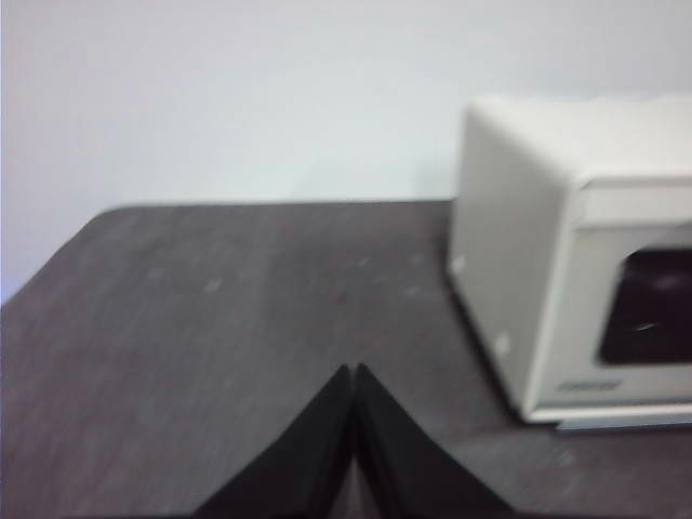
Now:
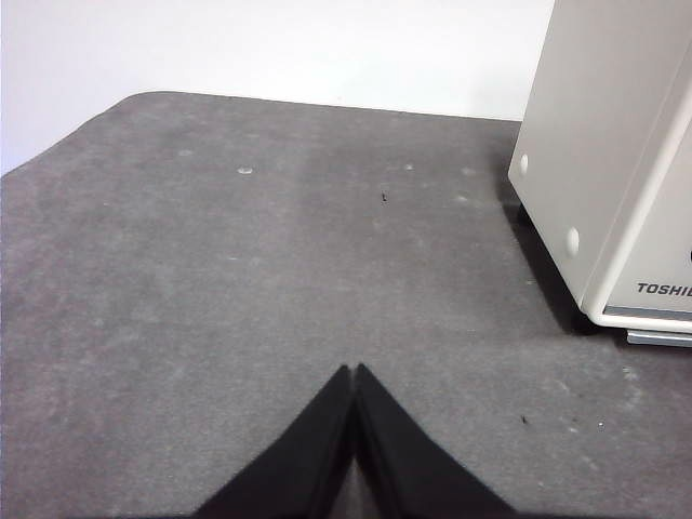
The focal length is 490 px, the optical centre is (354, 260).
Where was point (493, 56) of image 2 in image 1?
[428, 147]
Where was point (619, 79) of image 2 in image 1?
[515, 216]
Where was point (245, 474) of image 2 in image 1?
on the gripper
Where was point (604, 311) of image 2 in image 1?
[536, 407]
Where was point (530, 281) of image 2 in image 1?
[476, 373]
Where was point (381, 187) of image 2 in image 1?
[338, 287]
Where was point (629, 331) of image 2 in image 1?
[559, 421]
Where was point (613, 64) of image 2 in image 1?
[510, 201]
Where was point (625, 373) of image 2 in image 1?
[561, 460]
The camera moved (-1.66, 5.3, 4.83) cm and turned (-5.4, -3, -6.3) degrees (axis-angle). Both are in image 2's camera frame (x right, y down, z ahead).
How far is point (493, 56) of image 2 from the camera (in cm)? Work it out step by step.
Same point in image 1: (428, 147)
Lens distortion: small
Without the rotation = (428, 147) rotated by (5.4, 3, 6.3) degrees = (472, 106)
Shift in y = 106 - 56 = 50 px
Pixels from centre = 106 - 260 = -154 px
Depth = (focal length × move down - pixels from centre × move ahead) / shift = (490 × 5.3 - (-154) × 4.83) / 50 = (2597 - (-743.82)) / 50 = 3340.82 / 50 = 66.8 cm
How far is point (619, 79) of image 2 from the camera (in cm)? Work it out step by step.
Same point in image 1: (515, 216)
Lens distortion: small
Without the rotation = (515, 216) rotated by (5.4, 3, 6.3) degrees = (553, 188)
Shift in y = 188 - 79 = 109 px
Pixels from centre = 188 - 260 = -72 px
Depth = (focal length × move down - pixels from centre × move ahead) / shift = (490 × 5.3 - (-72) × 4.83) / 109 = (2597 - (-347.76)) / 109 = 2944.76 / 109 = 27.0 cm
